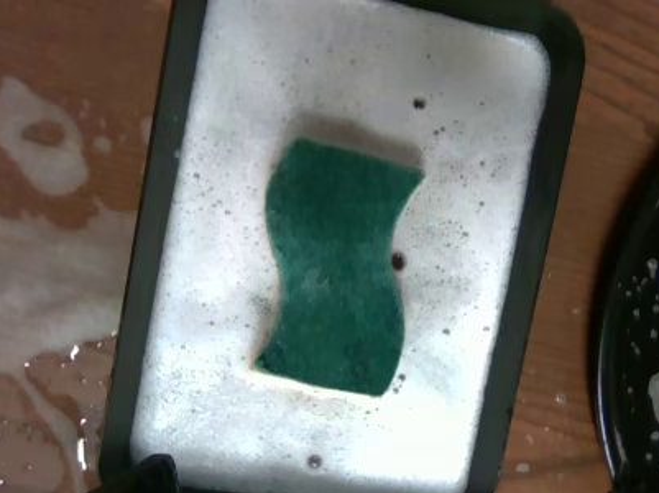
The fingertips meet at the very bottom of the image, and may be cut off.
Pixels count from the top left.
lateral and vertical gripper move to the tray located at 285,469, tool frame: 6 centimeters left / 13 centimeters down.
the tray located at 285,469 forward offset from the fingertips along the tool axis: 14 centimeters.
